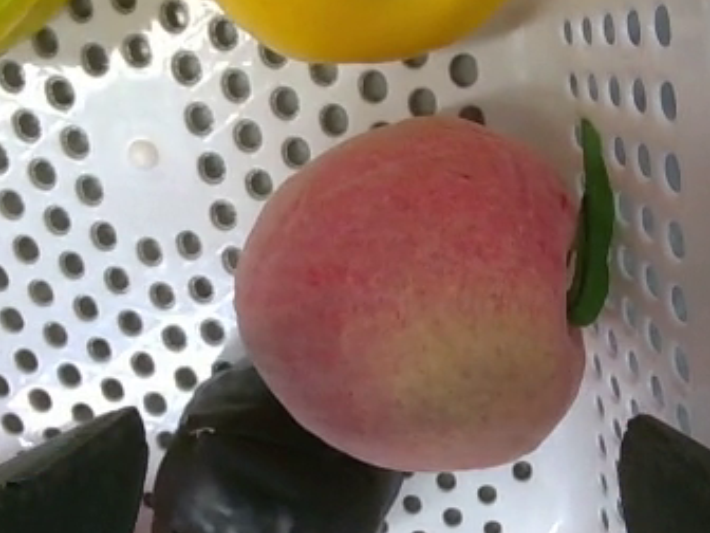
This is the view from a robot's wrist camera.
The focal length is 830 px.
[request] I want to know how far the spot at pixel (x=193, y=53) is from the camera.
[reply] 20.2 centimeters from the camera.
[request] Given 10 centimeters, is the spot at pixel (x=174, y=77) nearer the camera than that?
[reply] No.
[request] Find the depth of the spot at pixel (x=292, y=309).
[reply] Its depth is about 15.4 centimeters.
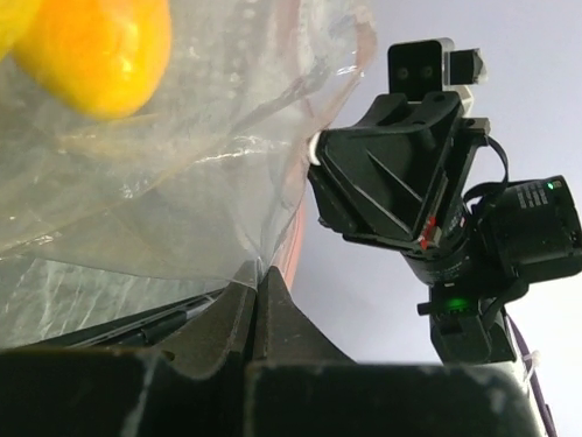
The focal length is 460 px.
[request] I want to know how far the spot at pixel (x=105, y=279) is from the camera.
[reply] 32.6 centimeters from the camera.
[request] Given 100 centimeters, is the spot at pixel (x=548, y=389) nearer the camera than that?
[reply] Yes.
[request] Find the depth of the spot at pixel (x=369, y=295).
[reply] Its depth is about 79.0 centimeters.
